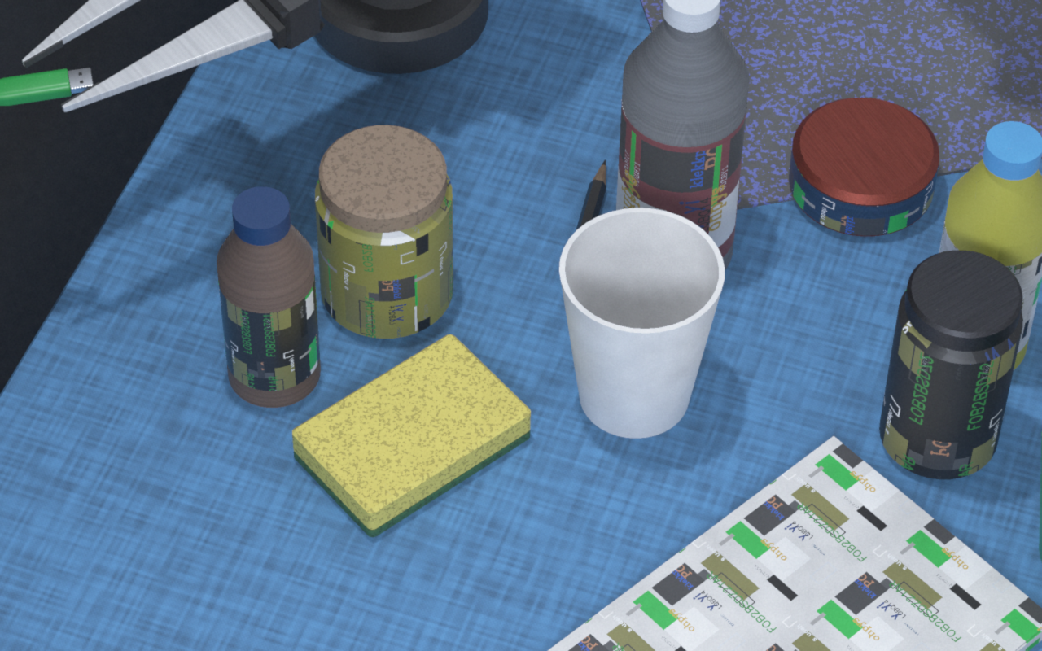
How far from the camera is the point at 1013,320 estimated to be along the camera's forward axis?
1.564 m

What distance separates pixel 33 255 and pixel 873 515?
0.581 meters

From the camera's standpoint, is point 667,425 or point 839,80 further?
point 839,80

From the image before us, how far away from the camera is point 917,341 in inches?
62.05

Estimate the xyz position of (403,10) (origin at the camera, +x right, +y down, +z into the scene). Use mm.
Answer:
(-71, -189, 1829)

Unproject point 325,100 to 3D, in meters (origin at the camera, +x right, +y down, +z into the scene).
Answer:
(-0.117, -0.135, 1.829)

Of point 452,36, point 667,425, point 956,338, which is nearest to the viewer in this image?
point 956,338

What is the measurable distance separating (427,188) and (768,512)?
0.827 ft

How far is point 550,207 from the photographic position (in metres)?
1.776

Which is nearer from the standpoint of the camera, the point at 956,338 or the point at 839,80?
the point at 956,338

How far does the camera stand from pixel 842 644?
1.570m

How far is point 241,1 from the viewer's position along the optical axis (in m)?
1.621

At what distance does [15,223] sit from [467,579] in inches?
16.60

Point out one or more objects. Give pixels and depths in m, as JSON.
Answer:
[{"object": "cup", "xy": [639, 291], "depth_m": 1.671}, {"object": "sponge", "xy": [411, 434], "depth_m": 1.638}]

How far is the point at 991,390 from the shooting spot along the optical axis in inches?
62.73

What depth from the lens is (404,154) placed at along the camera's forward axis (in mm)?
1659

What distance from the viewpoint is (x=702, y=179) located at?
166.6 cm

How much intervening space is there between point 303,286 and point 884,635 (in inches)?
13.98
